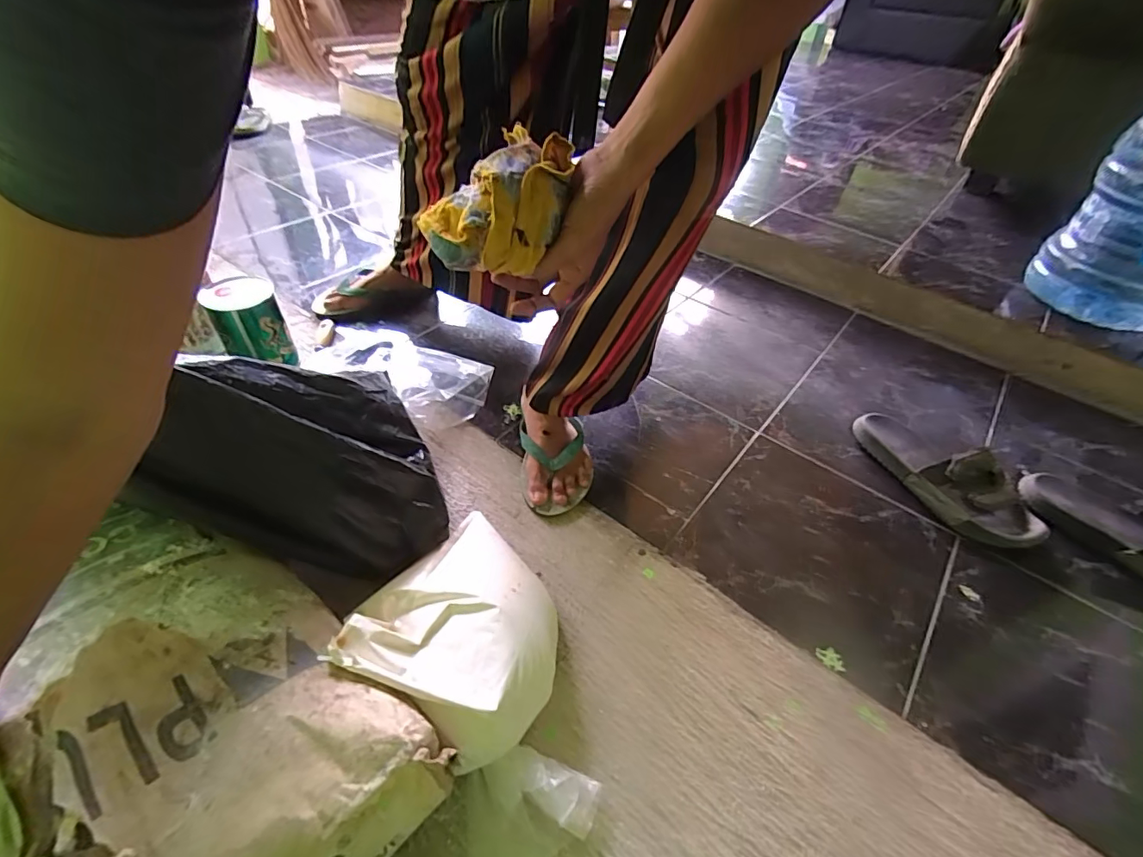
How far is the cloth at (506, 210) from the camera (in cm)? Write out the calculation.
Endpoints: (444, 266), (572, 147)
Actual size ~ 13.8 cm
Apparent size = sqrt((572 - 444)**2 + (266 - 147)**2) = 175 px
Focal length ~ 510 px
Depth = focal length * actual size / apparent size = 510 * 13.8 / 175 = 40.2 cm
